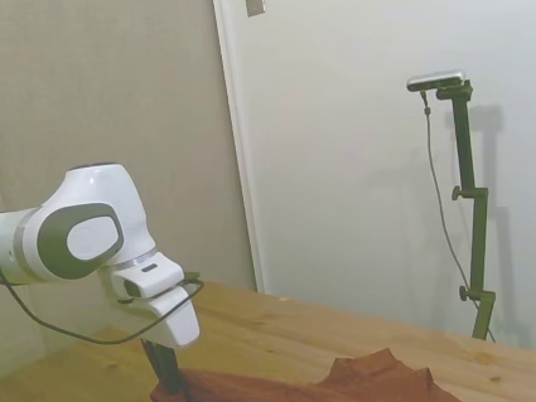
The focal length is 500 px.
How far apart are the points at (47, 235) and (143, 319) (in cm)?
19.2
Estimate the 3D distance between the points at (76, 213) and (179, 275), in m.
0.152
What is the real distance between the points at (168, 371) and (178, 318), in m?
0.131
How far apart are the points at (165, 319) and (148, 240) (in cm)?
11.7
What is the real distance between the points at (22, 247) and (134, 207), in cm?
14.5
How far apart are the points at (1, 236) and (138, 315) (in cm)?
20.2
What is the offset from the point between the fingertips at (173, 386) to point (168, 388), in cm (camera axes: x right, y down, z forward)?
-0.5, -0.1, -1.4
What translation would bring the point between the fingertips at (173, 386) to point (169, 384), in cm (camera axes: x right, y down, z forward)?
-0.2, -0.7, -1.5
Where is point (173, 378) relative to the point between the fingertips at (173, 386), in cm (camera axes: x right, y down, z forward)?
0.3, -1.5, -1.2
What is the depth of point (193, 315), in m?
0.653
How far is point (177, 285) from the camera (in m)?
0.658
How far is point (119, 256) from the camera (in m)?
0.647
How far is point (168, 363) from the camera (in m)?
0.721
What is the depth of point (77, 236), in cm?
57.0
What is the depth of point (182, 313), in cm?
64.2
